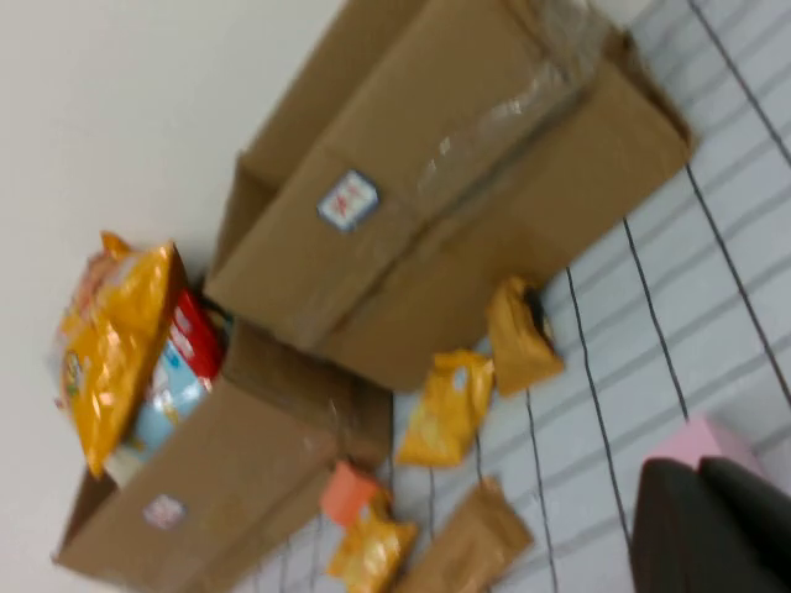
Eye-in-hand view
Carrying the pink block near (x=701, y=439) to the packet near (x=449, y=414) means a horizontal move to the left in the frame.
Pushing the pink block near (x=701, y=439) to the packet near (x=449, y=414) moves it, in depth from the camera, farther
